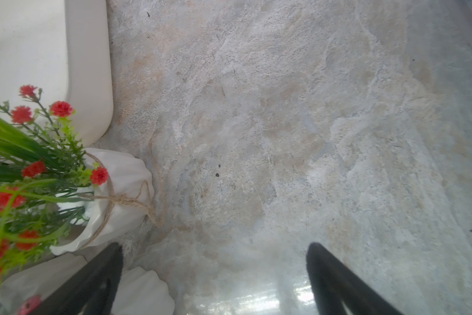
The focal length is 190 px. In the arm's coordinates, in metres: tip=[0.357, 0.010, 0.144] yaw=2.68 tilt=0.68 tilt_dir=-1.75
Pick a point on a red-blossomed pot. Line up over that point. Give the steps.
Red-blossomed pot: pixel (129, 173)
Going straight down, the gripper lands at: (244, 213)
Error right in the picture ≈ -0.122 m
Error up in the picture ≈ 0.042 m
Picture right, in the arm's axes = (cos(yaw), sin(yaw)) = (cos(2.68), sin(2.68)) = (-0.895, 0.445)
Picture up, in the arm's axes = (-sin(yaw), cos(yaw)) = (-0.445, -0.895)
Move = error right * picture right + error up * picture up = -0.122 * (-0.895, 0.445) + 0.042 * (-0.445, -0.895) = (0.090, -0.092) m
Goal = tip + move = (0.357, 0.010) + (0.090, -0.092) = (0.447, -0.082) m
Length of the move = sqrt(0.090^2 + (-0.092)^2) = 0.129 m
Lined up before moving (within 0.02 m)? 0.129 >= 0.02, so no
